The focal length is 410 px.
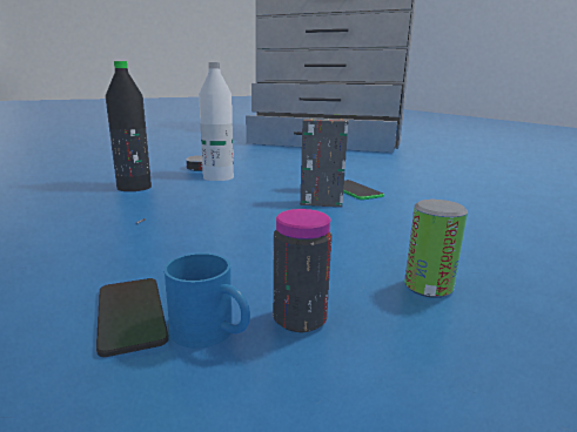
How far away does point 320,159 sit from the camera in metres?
0.91

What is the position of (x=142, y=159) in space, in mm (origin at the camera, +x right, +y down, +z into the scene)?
(-367, -144, 1022)

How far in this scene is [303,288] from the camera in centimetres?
45.4

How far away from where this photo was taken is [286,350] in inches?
17.63

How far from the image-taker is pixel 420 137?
6.511 ft

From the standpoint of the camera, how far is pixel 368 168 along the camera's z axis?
1331 millimetres

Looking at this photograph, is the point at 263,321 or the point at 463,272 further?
the point at 463,272

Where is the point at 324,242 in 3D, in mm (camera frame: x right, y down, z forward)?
(39, 29, 447)

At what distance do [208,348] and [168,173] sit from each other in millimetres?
872

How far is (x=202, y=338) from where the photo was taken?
443 millimetres

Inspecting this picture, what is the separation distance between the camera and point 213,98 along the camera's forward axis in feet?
3.52

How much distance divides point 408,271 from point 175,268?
1.038 feet

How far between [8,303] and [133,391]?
0.867 ft

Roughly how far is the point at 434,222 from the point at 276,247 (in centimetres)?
21.2

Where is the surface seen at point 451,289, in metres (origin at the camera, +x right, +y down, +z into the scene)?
(0.221, 0.100, 0.566)

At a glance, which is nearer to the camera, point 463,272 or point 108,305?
point 108,305

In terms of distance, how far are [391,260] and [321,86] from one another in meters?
1.11

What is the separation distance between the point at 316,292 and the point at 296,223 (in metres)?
0.08

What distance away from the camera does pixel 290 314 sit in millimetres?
467

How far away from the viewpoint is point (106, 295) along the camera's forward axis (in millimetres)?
531
